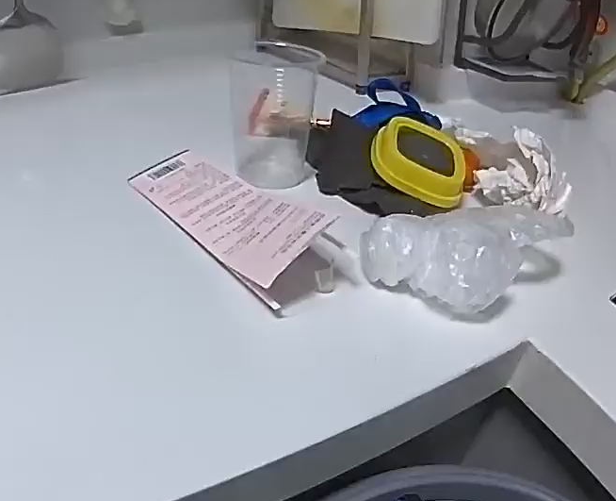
What distance separates the surface at column 403, row 75 from the surface at column 588, row 56? Round it. Tell me briefly.
Looks like 31 cm.
Say which is more distant from the camera: the surface at column 83, row 3 or the surface at column 162, row 354. Tell me briefly.
Probably the surface at column 83, row 3.
Say whether the surface at column 588, row 56 sits closer to the lens than the surface at column 430, row 425 does. Write 1 for yes and 0 for no.
0
Quick one: depth of the surface at column 523, row 310? Round it. Tell me briefly.
About 32 cm.
